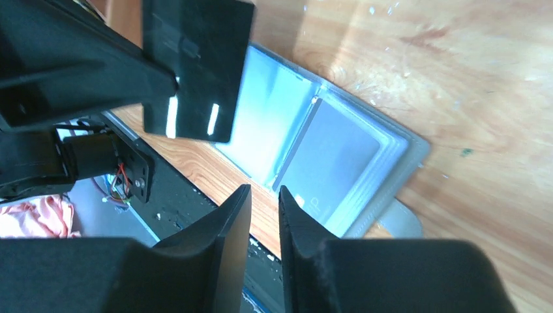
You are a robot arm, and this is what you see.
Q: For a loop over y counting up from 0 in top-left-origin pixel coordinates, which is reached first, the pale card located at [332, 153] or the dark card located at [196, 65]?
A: The dark card.
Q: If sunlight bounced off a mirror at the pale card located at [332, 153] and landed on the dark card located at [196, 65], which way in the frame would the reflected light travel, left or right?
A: Left.
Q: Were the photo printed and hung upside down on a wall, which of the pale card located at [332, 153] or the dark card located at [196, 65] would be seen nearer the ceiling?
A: The pale card.
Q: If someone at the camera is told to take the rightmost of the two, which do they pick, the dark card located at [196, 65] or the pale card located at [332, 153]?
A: The pale card.
